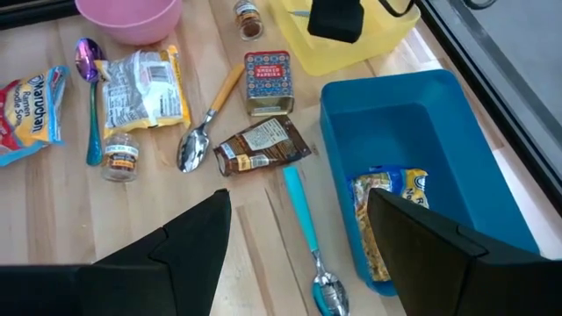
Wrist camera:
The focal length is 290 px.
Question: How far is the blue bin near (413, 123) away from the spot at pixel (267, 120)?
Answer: I'd say 8.5 inches.

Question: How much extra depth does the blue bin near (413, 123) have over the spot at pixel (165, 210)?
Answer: Approximately 2.2 inches.

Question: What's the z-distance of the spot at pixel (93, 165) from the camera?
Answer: Close to 15.2 inches.

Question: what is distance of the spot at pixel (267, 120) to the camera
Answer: 16.4 inches or so.

